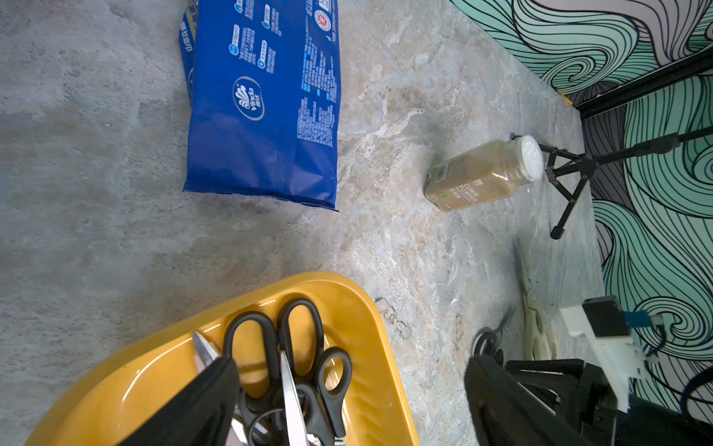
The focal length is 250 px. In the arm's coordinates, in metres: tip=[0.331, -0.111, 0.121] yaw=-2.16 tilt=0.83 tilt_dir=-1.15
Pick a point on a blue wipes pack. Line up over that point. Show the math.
Blue wipes pack: pixel (258, 48)
Going straight down, the gripper lands at: (281, 329)
Gap right in the image ≈ -0.034 m
Gap up in the image ≈ 0.181 m
Image right, in the arm's axes = (cos(yaw), sin(yaw)) = (cos(-2.16), sin(-2.16)) = (-0.556, -0.831)
Image up, in the arm's axes = (-sin(yaw), cos(yaw)) = (0.831, -0.556)
Move = gap right × image right + gap up × image up = -0.034 × (-0.556, -0.831) + 0.181 × (0.831, -0.556) = (0.169, -0.072) m
New position = tip + move = (0.331, -0.111) + (0.169, -0.072) = (0.500, -0.183) m
Length of the move = √(0.169² + (-0.072)²) = 0.184 m
Lined up before moving (within 0.02 m)? 0.184 ≥ 0.02, so no
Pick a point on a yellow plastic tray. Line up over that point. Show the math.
Yellow plastic tray: pixel (124, 389)
Going straight down, the gripper lands at: (281, 329)
Gap right in the image ≈ -0.084 m
Gap up in the image ≈ -0.025 m
Image right, in the arm's axes = (cos(yaw), sin(yaw)) = (cos(-2.16), sin(-2.16)) = (-0.556, -0.831)
Image up, in the arm's axes = (-sin(yaw), cos(yaw)) = (0.831, -0.556)
Move = gap right × image right + gap up × image up = -0.084 × (-0.556, -0.831) + (-0.025) × (0.831, -0.556) = (0.026, 0.084) m
New position = tip + move = (0.331, -0.111) + (0.026, 0.084) = (0.357, -0.027) m
Length of the move = √(0.026² + 0.084²) = 0.088 m
Lined up before moving (within 0.02 m)? 0.088 ≥ 0.02, so no
